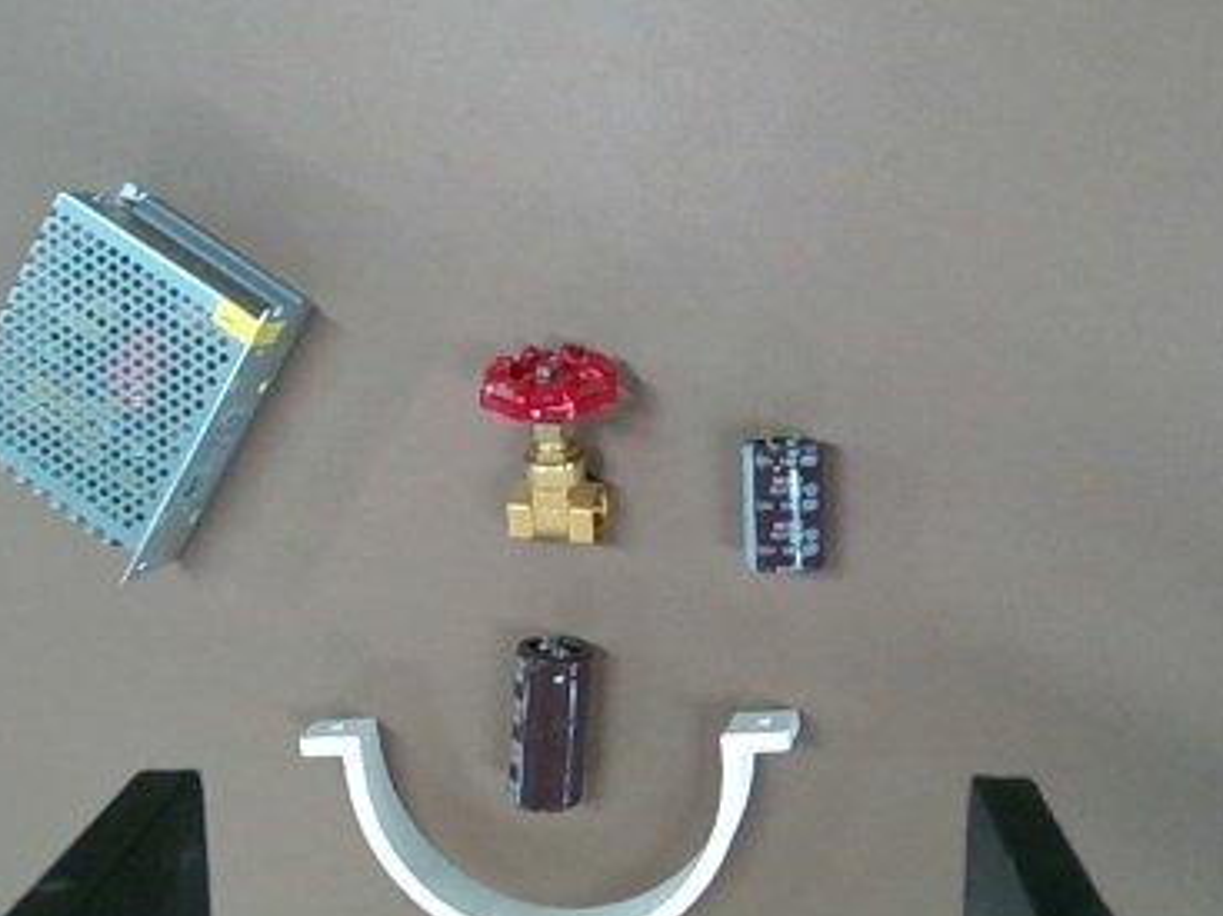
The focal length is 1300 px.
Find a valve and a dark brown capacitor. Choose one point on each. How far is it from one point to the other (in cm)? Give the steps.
Valve: at (541, 391), depth ≈ 46.6 cm
Dark brown capacitor: at (548, 717), depth ≈ 49.5 cm
Offset across the image ≈ 12.6 cm
Depth offset = 49.5 - 46.6 = 2.9 cm
Total distance = √(offset across the image² + depth offset²) = √(12.6² + 2.9²) = 12.9 cm
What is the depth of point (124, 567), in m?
0.555
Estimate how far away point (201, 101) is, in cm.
52.9
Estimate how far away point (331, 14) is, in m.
0.514
